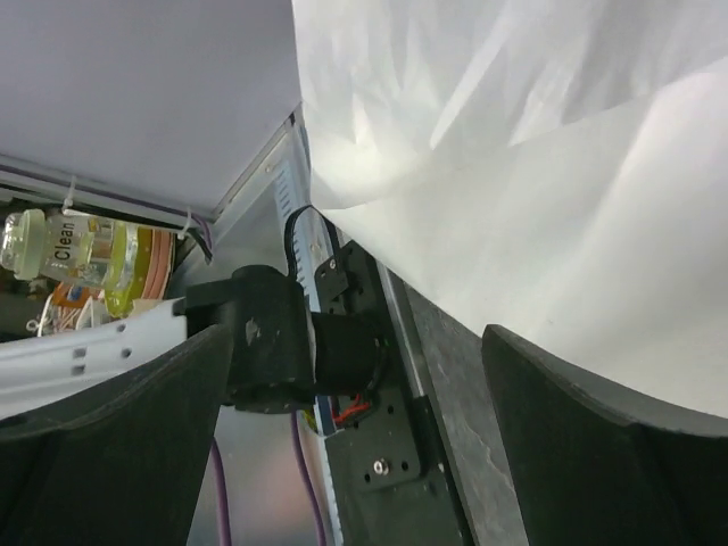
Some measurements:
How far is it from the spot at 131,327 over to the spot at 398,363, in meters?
roughly 0.181 meters
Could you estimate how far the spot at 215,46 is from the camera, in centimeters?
roughly 43.3 centimeters
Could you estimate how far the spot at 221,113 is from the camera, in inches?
roughly 19.8 inches
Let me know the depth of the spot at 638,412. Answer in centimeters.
roughly 7.7 centimeters
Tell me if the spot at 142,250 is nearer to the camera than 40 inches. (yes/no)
yes
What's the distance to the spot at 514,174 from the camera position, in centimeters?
roughly 27.5 centimeters
